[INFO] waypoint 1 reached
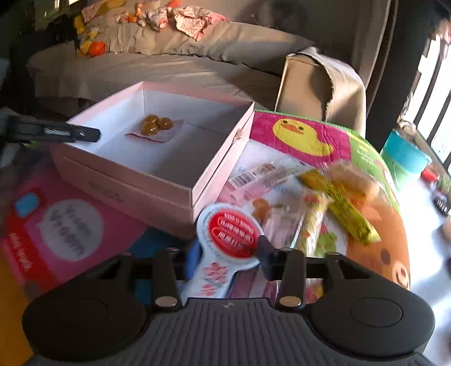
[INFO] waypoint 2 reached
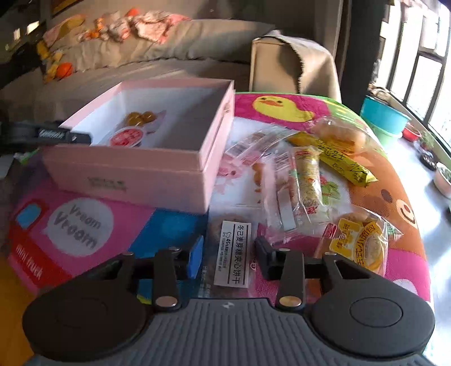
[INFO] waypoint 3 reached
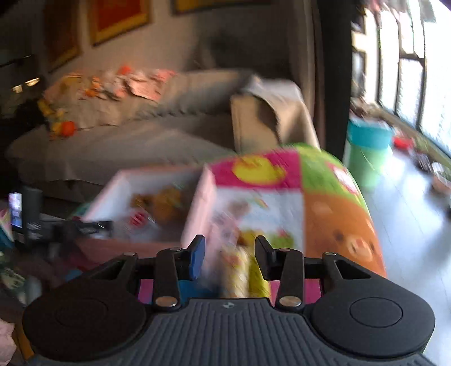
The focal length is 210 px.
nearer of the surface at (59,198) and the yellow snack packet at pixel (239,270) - the yellow snack packet at pixel (239,270)
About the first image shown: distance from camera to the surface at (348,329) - 4.0cm
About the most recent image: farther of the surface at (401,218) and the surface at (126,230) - the surface at (401,218)
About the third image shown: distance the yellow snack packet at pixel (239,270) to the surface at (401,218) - 132.6cm
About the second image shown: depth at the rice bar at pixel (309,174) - 20.3cm
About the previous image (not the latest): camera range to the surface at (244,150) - 27.1cm
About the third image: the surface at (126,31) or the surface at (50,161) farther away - the surface at (126,31)
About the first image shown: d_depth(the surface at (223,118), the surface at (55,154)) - 11.8cm
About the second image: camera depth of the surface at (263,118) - 34.5cm
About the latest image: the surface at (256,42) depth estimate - 118.2cm
